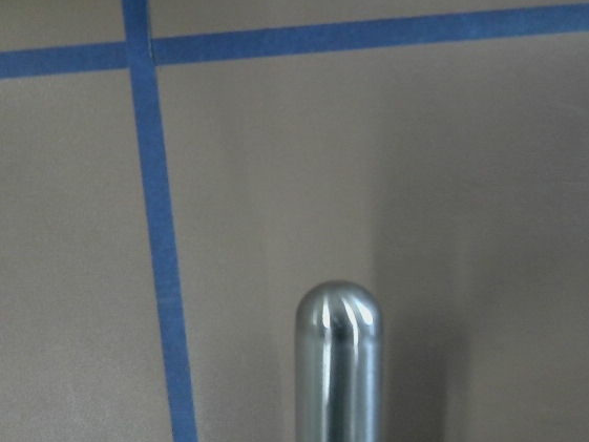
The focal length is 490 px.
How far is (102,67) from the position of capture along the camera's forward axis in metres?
0.183

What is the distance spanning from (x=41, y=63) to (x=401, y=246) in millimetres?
151

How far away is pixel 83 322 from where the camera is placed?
19.4cm

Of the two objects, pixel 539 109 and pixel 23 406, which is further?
pixel 23 406

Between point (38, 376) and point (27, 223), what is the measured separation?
6.2cm

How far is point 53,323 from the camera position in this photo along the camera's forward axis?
19.5 centimetres

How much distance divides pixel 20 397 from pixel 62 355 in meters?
0.026

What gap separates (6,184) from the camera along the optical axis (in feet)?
0.621

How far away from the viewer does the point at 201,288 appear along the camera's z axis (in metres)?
0.190

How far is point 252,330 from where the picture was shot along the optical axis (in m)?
0.190

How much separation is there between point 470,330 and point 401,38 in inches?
4.45

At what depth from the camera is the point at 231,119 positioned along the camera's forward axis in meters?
0.183

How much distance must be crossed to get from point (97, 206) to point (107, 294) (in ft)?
0.114

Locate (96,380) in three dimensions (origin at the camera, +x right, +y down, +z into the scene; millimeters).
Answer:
(-80, 64, 196)

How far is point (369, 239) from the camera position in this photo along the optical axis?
0.608ft

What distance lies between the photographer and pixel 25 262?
0.631ft

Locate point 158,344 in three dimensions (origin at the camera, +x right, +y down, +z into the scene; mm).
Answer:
(-54, 49, 193)

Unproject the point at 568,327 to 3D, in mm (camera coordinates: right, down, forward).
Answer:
(106, 41, 186)

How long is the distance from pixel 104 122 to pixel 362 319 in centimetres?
11.9

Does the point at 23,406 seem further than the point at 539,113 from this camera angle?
Yes
